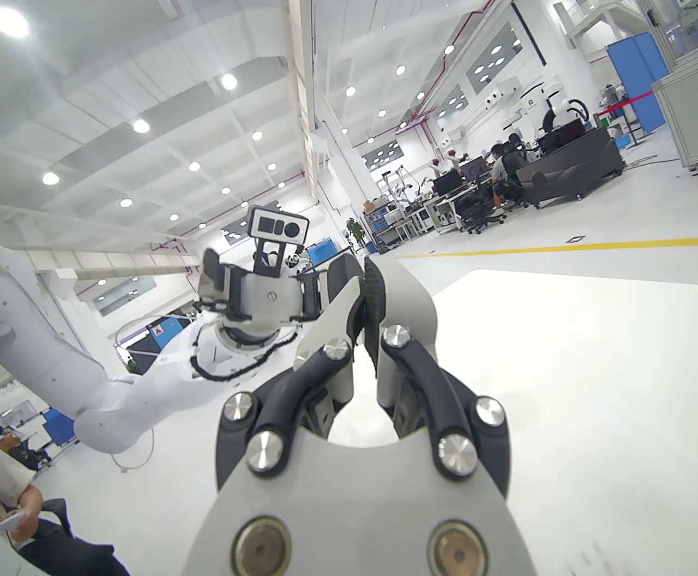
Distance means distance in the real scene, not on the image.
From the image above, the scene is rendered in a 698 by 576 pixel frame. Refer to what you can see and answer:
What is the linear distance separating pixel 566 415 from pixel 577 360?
80 mm

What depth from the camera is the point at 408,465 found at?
64 millimetres

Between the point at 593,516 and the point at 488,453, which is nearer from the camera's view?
the point at 488,453

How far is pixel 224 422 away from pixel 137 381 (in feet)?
1.55

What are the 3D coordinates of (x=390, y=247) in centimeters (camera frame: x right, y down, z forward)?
(90.8, -69.3, 642.8)

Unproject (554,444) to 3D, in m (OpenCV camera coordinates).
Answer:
(0.179, 0.152, 0.222)

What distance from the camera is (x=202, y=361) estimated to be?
13.91 inches

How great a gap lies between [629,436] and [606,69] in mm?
7674

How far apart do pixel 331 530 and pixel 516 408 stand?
30.4 centimetres

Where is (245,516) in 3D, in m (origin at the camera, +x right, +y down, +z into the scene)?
(-0.024, 0.053, 0.053)

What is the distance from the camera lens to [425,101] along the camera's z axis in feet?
21.71

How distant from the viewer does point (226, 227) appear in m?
6.73

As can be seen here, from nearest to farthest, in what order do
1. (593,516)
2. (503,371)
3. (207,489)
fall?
(593,516), (503,371), (207,489)

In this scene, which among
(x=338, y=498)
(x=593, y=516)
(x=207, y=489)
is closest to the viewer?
(x=338, y=498)

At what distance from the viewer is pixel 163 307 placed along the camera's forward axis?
6.04m

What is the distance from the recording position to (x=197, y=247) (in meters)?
6.87

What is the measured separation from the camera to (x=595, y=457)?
0.19m

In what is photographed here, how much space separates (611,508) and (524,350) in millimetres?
210

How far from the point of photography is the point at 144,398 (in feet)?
1.26

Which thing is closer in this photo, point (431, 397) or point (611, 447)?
point (431, 397)

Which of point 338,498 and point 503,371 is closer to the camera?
point 338,498

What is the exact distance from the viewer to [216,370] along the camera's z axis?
0.36m

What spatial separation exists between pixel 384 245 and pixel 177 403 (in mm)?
6188
